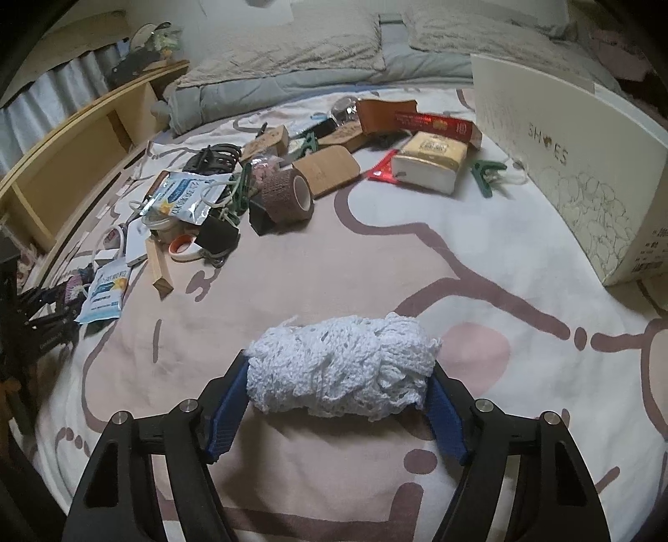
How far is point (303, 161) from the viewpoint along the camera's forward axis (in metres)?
0.22

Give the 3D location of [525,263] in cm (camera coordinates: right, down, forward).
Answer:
(12.1, -1.5, 13.2)

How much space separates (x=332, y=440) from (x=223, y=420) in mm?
50

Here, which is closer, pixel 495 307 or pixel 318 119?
pixel 495 307

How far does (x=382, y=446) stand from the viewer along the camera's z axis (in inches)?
3.62

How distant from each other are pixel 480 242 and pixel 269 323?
0.14 m

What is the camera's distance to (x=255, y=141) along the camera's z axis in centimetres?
30.2

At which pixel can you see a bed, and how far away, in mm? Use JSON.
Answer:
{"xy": [317, 267], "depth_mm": 162}

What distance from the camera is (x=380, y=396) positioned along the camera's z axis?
8.7cm

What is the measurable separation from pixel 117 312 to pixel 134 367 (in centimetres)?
8.4

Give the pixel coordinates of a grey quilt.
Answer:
(292, 54)

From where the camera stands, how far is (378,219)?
0.18 metres

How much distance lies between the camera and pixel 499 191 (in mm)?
179

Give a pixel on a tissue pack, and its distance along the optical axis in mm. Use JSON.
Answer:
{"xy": [430, 163], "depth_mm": 174}

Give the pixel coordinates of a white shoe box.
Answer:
(572, 167)

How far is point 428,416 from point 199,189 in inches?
10.48

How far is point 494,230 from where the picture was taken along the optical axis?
0.15m

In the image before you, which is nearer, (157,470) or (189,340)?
(157,470)

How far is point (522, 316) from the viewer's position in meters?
0.11

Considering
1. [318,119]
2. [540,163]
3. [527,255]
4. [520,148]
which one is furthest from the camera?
[318,119]

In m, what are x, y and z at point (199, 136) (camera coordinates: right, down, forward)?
(-0.296, -0.326, 0.433)
